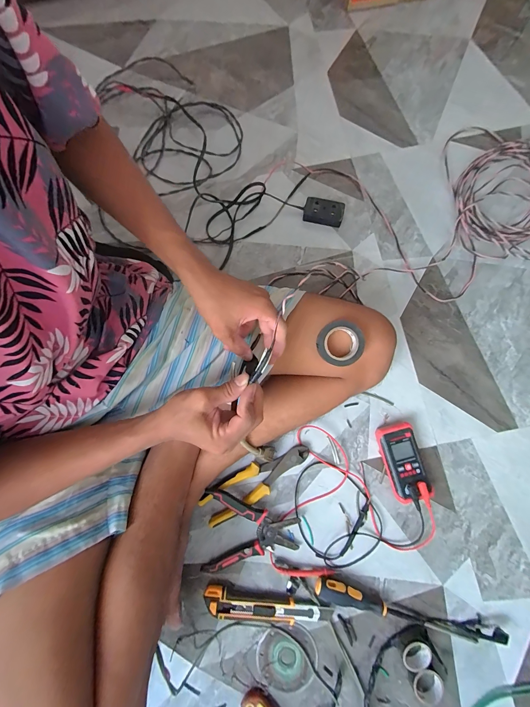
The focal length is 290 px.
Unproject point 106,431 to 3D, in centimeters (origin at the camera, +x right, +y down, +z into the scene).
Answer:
(-18.3, 9.0, 32.9)

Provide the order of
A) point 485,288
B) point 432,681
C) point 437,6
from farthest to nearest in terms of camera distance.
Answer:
point 437,6, point 485,288, point 432,681

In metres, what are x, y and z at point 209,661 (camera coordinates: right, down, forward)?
(-0.085, 0.476, 0.442)

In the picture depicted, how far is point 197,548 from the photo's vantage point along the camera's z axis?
0.469m

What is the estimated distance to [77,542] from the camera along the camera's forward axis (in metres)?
0.337

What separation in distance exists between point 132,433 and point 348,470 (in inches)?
14.15

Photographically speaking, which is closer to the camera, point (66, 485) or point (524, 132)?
point (66, 485)

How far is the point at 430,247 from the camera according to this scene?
0.574m

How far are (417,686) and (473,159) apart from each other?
3.096 feet

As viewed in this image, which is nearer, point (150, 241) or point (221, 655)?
point (150, 241)

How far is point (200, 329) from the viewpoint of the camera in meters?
0.396

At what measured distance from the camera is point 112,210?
318 millimetres

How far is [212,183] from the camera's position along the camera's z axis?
1.984 ft

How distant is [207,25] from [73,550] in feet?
3.556

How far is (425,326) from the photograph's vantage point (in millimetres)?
543

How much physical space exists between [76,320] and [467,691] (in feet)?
2.431

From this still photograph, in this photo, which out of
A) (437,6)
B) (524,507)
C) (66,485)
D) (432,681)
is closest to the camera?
(66,485)

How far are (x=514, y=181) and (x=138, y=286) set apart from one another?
76.1 cm

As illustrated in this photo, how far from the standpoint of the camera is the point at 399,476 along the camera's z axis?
469 mm

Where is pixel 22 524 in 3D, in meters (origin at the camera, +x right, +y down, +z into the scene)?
(-0.282, 0.198, 0.333)

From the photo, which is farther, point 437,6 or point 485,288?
point 437,6

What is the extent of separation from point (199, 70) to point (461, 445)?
3.236ft

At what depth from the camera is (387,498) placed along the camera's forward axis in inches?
19.06
